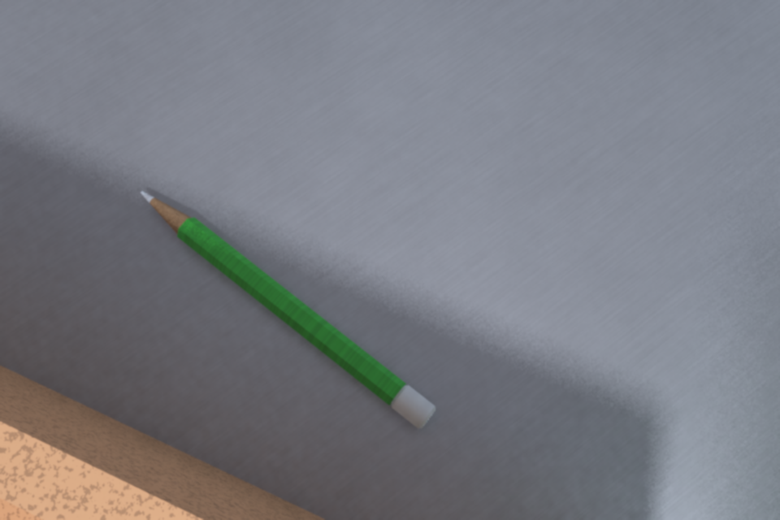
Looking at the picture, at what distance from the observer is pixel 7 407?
7.34 inches

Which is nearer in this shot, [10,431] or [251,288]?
[10,431]

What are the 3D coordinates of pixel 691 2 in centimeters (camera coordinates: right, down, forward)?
(12.6, -10.8, 32.3)

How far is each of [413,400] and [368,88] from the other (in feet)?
0.421

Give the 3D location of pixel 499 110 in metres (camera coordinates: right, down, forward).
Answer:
(0.044, -0.060, 0.311)

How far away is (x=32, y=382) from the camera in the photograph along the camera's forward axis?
0.912 feet

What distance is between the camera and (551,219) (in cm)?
29.8

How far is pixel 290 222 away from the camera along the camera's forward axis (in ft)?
0.981

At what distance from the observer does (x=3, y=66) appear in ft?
1.046

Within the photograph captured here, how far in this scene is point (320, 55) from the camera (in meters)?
0.318

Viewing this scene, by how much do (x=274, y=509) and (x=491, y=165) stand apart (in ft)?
0.505

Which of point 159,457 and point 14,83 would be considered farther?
point 14,83

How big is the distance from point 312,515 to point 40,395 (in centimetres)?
9.7

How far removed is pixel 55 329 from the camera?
28.9 cm

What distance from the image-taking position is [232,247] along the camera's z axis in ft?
0.956

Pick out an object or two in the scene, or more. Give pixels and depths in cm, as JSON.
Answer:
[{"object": "pencil", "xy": [297, 315], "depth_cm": 28.0}]

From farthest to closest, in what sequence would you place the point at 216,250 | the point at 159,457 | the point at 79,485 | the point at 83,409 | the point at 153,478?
the point at 216,250
the point at 83,409
the point at 159,457
the point at 153,478
the point at 79,485
